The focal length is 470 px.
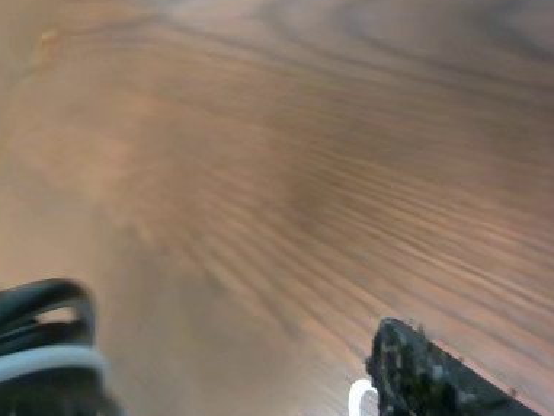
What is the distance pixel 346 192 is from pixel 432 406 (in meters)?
0.274

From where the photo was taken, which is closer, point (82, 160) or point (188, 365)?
point (188, 365)

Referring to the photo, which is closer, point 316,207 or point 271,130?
point 316,207

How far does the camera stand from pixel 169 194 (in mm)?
460

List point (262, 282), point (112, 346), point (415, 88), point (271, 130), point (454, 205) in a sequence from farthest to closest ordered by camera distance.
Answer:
point (112, 346) → point (271, 130) → point (262, 282) → point (415, 88) → point (454, 205)

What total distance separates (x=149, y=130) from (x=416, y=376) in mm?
478

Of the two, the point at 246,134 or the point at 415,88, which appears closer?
the point at 415,88

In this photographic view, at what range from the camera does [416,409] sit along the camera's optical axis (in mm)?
75

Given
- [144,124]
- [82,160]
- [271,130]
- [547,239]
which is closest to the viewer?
[547,239]

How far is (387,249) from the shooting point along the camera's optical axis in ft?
1.041

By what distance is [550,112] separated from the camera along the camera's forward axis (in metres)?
0.287

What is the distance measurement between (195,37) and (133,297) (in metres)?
0.289

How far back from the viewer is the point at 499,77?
0.309 meters

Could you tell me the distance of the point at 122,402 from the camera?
41.5 centimetres

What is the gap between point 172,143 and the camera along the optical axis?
481mm

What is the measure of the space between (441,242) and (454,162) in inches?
1.99

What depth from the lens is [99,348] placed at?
0.453 m

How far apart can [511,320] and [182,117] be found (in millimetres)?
343

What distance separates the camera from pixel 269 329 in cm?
35.0

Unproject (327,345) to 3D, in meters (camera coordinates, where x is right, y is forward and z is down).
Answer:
(0.032, 0.320, 0.090)

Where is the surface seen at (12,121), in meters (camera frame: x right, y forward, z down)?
(-0.467, 0.769, -0.154)

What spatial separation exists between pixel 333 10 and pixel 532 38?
156 millimetres

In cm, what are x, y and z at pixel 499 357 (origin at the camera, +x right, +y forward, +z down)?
(11.3, 26.6, 7.7)
